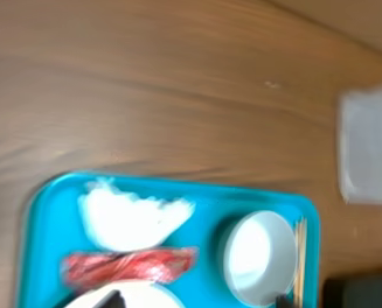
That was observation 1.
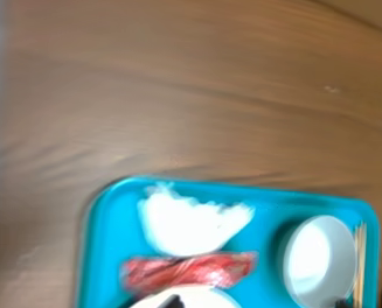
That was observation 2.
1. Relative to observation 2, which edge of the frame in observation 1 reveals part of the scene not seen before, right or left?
right
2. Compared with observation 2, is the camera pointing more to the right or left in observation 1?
right
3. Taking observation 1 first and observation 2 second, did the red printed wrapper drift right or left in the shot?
right
